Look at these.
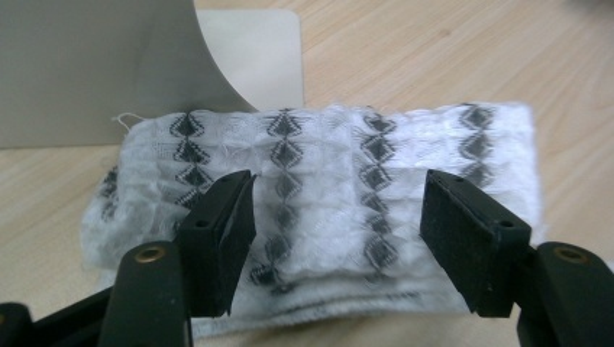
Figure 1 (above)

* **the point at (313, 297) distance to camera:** 4.4 inches
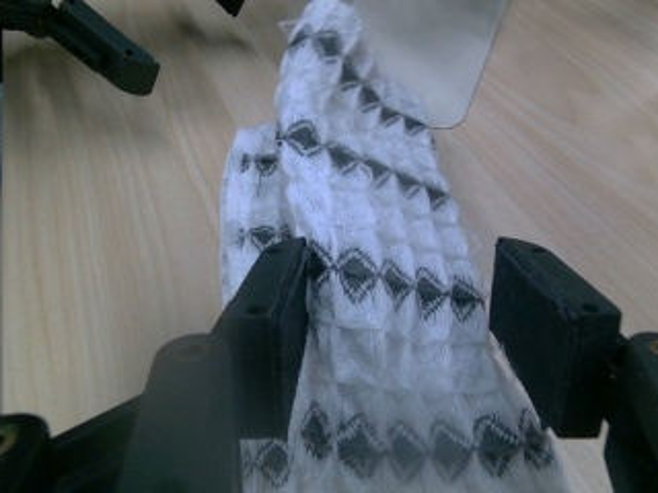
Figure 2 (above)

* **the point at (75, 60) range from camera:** 10.5 inches
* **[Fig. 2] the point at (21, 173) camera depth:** 8.5 inches
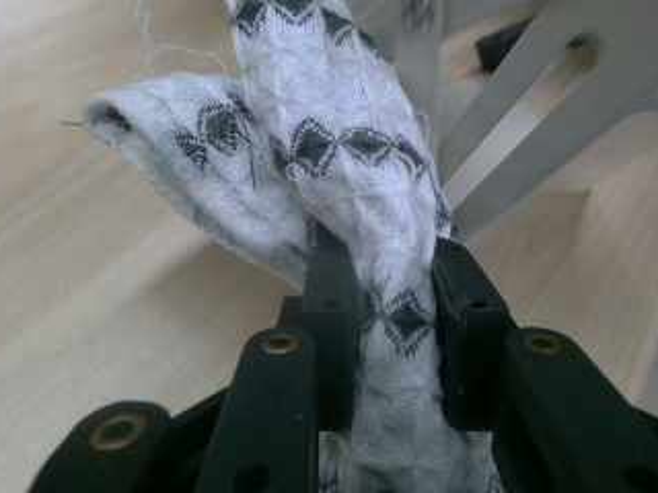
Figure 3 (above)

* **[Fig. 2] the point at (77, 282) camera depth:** 6.9 inches
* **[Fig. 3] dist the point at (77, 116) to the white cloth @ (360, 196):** 5.9 inches
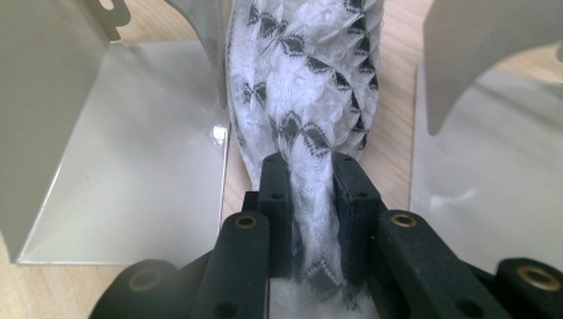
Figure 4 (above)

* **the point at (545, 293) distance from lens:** 2.1 inches
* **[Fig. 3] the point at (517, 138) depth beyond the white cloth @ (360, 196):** 5.9 inches
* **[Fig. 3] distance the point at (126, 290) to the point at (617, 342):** 8.2 inches
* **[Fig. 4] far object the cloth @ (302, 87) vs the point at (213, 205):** The point at (213, 205)
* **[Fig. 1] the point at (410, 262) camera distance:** 4.0 inches
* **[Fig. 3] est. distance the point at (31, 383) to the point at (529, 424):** 5.7 inches
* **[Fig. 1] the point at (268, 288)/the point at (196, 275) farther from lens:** The point at (268, 288)
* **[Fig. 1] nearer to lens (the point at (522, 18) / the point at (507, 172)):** The point at (507, 172)
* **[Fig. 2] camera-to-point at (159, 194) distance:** 7.7 inches
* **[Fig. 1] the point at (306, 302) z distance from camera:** 4.4 inches
